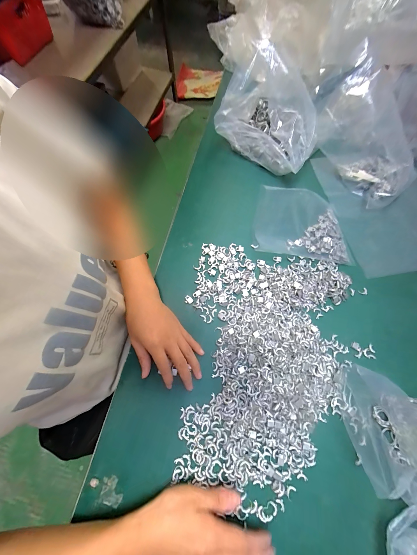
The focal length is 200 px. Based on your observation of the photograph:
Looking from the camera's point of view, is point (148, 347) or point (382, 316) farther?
point (382, 316)

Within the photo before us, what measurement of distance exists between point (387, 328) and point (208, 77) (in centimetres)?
225.6

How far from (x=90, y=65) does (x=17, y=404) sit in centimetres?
166.7

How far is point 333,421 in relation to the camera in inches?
11.66

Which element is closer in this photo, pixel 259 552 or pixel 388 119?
pixel 259 552

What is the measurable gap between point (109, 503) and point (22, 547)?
0.081 meters

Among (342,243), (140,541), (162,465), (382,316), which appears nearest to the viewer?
(140,541)

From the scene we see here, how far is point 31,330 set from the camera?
0.566ft

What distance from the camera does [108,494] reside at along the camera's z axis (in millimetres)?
255

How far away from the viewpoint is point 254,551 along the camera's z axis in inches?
8.85

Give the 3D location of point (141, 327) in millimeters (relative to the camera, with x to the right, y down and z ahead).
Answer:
(-93, 69, 280)

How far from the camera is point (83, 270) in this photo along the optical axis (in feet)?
0.686

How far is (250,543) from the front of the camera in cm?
22.4

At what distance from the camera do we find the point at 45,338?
18.2 centimetres

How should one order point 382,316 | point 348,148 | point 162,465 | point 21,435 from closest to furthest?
point 162,465 < point 382,316 < point 348,148 < point 21,435

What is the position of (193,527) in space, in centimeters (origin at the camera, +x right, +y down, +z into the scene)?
(-1.6, 26.7, 21.5)

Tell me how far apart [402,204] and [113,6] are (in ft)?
4.736

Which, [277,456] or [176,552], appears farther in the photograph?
[277,456]

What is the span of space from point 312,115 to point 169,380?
1.817 ft

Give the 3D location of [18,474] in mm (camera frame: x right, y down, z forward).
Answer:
(-761, 790, 807)

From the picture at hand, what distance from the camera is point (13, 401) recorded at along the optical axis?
16.4 cm

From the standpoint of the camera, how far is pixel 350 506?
10.35 inches

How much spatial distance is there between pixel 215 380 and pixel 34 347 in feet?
0.757
